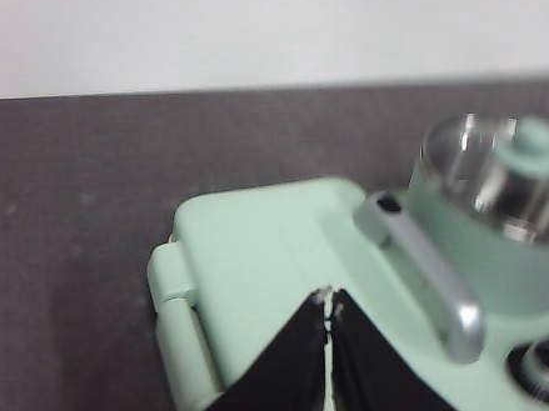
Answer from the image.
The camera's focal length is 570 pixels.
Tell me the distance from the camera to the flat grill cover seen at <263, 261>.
about 415 mm

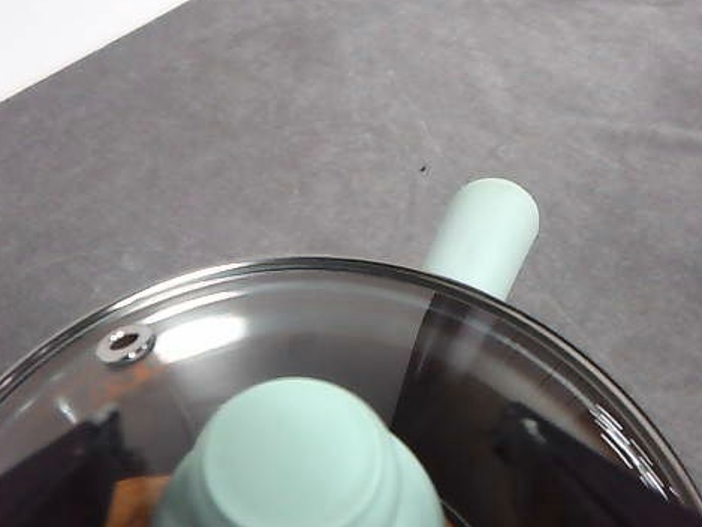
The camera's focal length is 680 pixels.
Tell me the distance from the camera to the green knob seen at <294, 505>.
about 96 mm

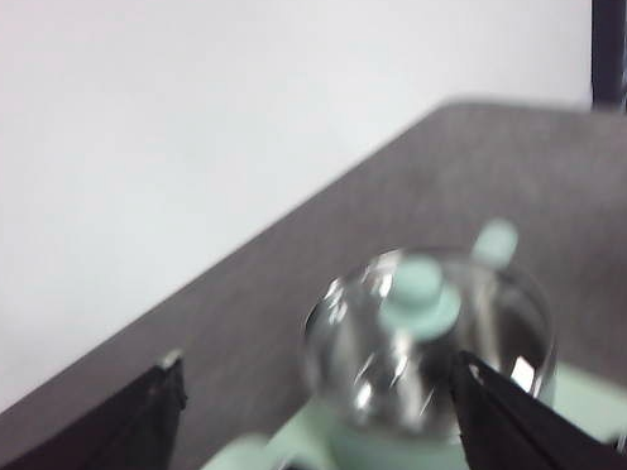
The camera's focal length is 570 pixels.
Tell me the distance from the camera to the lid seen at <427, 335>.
about 353 mm

